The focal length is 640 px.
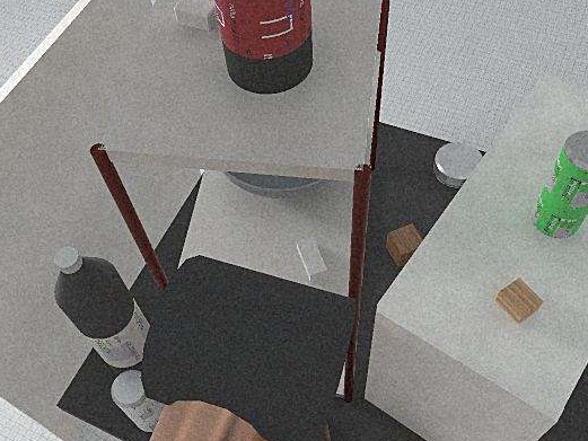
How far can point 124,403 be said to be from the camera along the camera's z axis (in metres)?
0.85

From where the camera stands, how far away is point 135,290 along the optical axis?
109.5cm

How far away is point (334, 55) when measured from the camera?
56.5 centimetres

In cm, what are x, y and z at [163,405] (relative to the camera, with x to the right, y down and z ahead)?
(-19.5, 27.5, 94.0)

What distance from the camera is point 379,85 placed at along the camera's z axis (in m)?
1.02

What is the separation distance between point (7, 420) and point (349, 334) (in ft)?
4.92

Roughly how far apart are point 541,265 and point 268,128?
38.6 cm

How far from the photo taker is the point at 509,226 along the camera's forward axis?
30.06 inches

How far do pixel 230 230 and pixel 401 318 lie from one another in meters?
0.24

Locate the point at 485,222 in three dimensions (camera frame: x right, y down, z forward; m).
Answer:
(0.226, 0.003, 0.768)

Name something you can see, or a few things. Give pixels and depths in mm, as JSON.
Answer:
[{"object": "bottle", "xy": [102, 308], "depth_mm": 820}, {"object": "can", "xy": [455, 162], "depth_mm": 1164}, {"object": "block", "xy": [518, 300], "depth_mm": 686}]

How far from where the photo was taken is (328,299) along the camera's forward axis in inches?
15.21

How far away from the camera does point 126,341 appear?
0.92m

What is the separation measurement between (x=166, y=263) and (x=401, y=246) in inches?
16.04

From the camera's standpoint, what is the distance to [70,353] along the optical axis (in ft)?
4.67
